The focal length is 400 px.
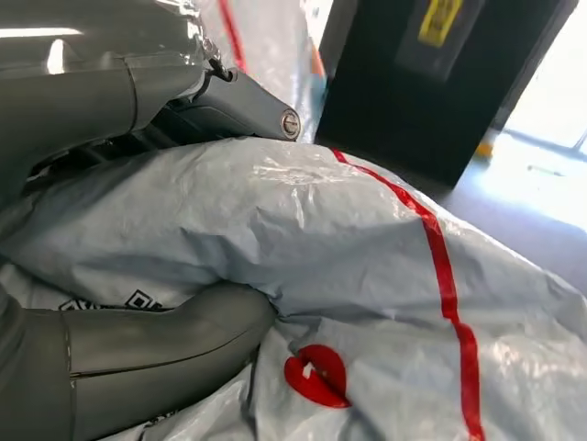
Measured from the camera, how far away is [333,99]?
0.415m

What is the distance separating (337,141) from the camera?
436mm

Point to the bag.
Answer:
(392,303)

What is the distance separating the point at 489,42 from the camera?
348mm

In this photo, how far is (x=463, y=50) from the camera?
0.357m
